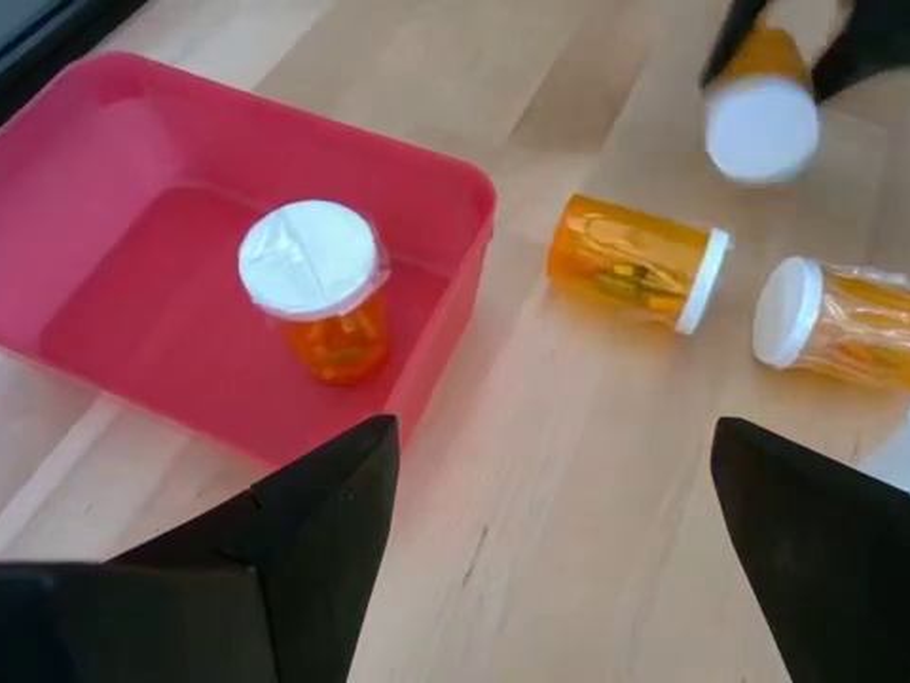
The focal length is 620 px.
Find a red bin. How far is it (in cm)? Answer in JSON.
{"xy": [112, 154], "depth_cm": 26.8}
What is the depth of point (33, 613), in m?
0.037
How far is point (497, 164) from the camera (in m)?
0.316
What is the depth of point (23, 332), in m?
0.251
